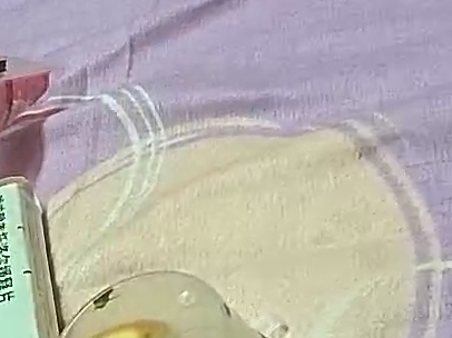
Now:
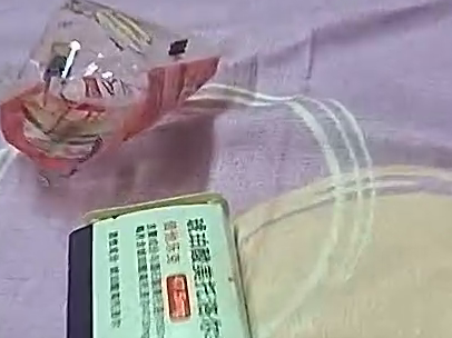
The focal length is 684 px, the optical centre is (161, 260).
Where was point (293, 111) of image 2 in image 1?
[102, 102]
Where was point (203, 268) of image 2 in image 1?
out of view
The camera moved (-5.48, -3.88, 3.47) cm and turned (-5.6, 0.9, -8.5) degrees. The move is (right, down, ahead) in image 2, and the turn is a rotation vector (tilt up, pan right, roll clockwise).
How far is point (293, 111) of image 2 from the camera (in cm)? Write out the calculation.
In image 1: (102, 102)
Lens distortion: small
With the camera's turn undone = (102, 102) rotated by (5.6, -0.9, 8.5) degrees = (119, 22)
Parallax in x = 119 - 293 = -174 px
Pixels from centre = 119 - 161 = -42 px
Depth = (focal length * move right - pixels from centre * move ahead) / parallax = (684 * (-5.48) - (-42) * 3.47) / (-174) = (-3748.32 - (-145.74)) / (-174) = -3602.58 / (-174) = 20.7 cm
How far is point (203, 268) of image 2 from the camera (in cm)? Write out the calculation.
In image 1: out of view, so can't triangulate
Depth by eye ~ 15.7 cm
